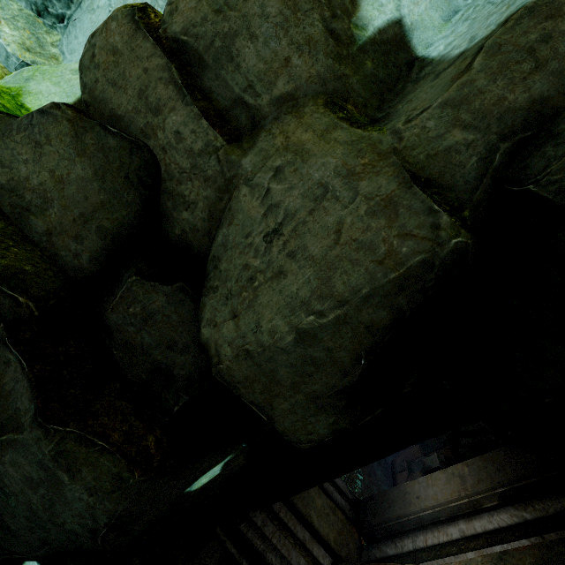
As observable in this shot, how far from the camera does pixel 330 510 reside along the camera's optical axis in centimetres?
465

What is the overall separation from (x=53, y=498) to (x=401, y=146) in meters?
2.91

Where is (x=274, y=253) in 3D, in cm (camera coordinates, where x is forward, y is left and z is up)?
(159, 4, 16)

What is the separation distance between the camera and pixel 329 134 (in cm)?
155

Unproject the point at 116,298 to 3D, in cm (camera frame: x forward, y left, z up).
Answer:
(202, 119, -12)

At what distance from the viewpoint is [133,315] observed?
2.02 m

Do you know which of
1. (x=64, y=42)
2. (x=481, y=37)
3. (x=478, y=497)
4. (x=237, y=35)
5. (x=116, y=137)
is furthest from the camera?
(x=64, y=42)

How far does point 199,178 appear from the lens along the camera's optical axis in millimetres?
1856

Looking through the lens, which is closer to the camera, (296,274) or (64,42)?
(296,274)

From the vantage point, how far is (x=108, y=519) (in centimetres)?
179

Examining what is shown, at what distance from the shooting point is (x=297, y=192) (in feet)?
5.07

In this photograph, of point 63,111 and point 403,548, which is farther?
point 403,548

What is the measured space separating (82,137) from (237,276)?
147cm

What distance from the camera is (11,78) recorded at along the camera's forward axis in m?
2.39

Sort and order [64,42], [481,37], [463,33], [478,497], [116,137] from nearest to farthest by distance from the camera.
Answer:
[481,37] < [463,33] < [116,137] < [478,497] < [64,42]

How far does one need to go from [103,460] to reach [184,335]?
2.78 ft

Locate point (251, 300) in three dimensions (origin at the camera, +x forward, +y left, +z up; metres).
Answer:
(1.65, 0.18, -0.11)

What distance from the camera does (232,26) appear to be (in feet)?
5.67

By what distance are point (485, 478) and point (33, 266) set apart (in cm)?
582

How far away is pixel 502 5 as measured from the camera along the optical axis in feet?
4.49

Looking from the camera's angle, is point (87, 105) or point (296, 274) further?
point (87, 105)

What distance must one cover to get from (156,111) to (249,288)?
1322 millimetres

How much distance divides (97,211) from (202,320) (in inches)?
41.7
